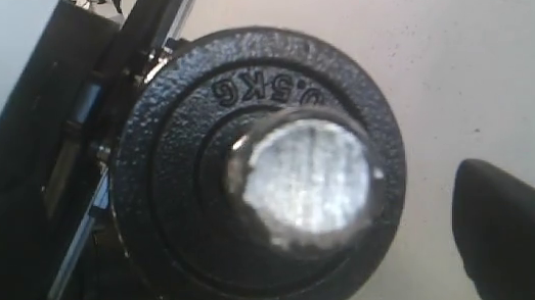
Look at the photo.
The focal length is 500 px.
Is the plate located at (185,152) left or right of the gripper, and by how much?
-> 12 mm to the left
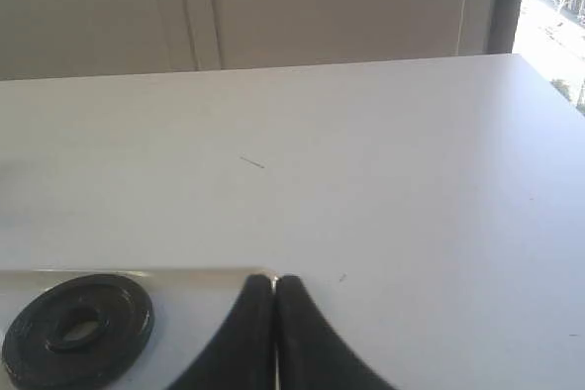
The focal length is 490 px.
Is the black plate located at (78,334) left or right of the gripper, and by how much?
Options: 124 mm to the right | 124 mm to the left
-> 124 mm to the left
